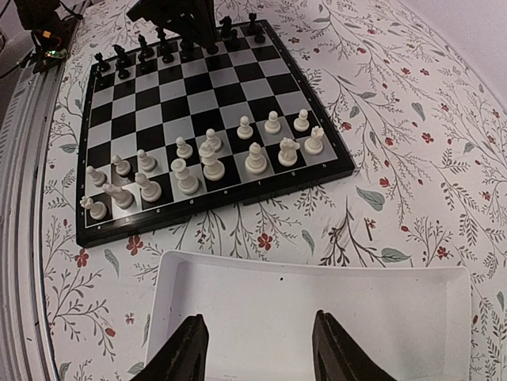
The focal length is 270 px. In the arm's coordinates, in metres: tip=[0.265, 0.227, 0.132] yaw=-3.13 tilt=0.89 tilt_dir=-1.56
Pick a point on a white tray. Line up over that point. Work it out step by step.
White tray: at (407, 315)
Spot straight below the gripper: (258, 318)
Gap right in the image: about 0.135 m
Gap up in the image: about -0.012 m
Image right, in the arm's axes = (cos(yaw), sin(yaw)) = (cos(-3.13), sin(-3.13)) = (-1.000, -0.012)
Image up, in the arm's axes = (-sin(yaw), cos(yaw)) = (0.012, -1.000)
Move = gap right * image right + gap up * image up = 0.135 * (-1.000, -0.012) + (-0.012) * (0.012, -1.000) = (-0.135, 0.010) m
Target = tip + move = (0.265, 0.227) + (-0.135, 0.010) = (0.130, 0.237) m
Distance to move = sqrt((-0.135)^2 + 0.010^2) = 0.135 m
Lined up before the move (within 0.02 m)? 0.135 >= 0.02, so no
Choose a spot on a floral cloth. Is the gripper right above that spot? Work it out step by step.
Floral cloth: at (421, 126)
Spot straight below the gripper: (258, 318)
Gap right in the image: about 0.212 m
Gap up in the image: about 0.201 m
Image right, in the arm's axes = (cos(yaw), sin(yaw)) = (cos(-3.13), sin(-3.13)) = (-1.000, -0.012)
Image up, in the arm's axes = (-sin(yaw), cos(yaw)) = (0.012, -1.000)
Move = gap right * image right + gap up * image up = 0.212 * (-1.000, -0.012) + 0.201 * (0.012, -1.000) = (-0.210, -0.204) m
Target = tip + move = (0.265, 0.227) + (-0.210, -0.204) = (0.055, 0.023) m
Distance to move = sqrt((-0.210)^2 + (-0.204)^2) = 0.293 m
Lined up (within 0.02 m)? 0.293 >= 0.02, so no
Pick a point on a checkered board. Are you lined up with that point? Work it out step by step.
Checkered board: at (187, 97)
Spot straight below the gripper: (258, 318)
Gap right in the image: about -0.075 m
Gap up in the image: about 0.228 m
Image right, in the arm's axes = (cos(yaw), sin(yaw)) = (cos(-3.13), sin(-3.13)) = (-1.000, -0.012)
Image up, in the arm's axes = (-sin(yaw), cos(yaw)) = (0.012, -1.000)
Move = gap right * image right + gap up * image up = -0.075 * (-1.000, -0.012) + 0.228 * (0.012, -1.000) = (0.078, -0.227) m
Target = tip + move = (0.265, 0.227) + (0.078, -0.227) = (0.343, 0.000) m
Distance to move = sqrt(0.078^2 + (-0.227)^2) = 0.240 m
Lined up (within 0.02 m)? 0.240 >= 0.02, so no
